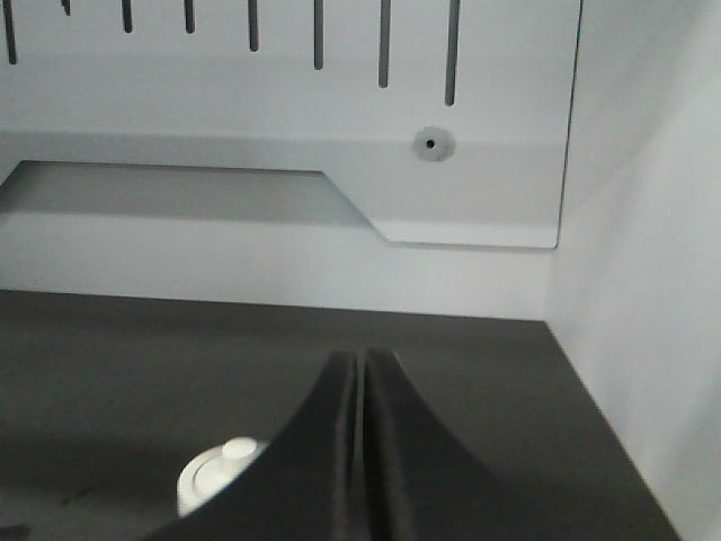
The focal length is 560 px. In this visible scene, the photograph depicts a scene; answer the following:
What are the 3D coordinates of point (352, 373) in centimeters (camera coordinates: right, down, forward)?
(-0.1, 2.2, 10.5)

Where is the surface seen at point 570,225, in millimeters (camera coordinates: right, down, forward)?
(302, -40, 792)

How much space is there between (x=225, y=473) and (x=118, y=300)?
2.278 ft

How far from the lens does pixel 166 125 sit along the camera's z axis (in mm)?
887

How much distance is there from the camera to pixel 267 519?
0.062 metres

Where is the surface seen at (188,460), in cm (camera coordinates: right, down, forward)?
(-15.9, 19.5, 52.9)

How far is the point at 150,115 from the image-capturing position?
2.909 ft

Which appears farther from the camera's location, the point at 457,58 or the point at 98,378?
the point at 457,58

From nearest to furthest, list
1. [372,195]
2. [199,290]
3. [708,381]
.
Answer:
[708,381] → [372,195] → [199,290]

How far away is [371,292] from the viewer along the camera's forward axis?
939 millimetres

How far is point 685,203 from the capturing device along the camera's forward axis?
47.7 cm

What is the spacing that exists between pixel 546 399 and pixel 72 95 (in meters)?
0.833

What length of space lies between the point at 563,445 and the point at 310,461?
56.0cm

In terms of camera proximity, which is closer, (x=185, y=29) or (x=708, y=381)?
(x=708, y=381)

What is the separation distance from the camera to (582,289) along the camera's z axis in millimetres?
721

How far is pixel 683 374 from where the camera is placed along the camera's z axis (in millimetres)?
459

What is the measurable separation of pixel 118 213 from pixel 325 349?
0.451 meters

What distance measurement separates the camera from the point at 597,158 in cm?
69.6

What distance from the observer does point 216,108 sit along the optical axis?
87.1 cm

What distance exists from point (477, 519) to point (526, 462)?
52.4cm

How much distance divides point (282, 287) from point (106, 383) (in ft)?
1.126

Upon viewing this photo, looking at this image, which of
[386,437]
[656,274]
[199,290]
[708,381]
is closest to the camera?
[386,437]
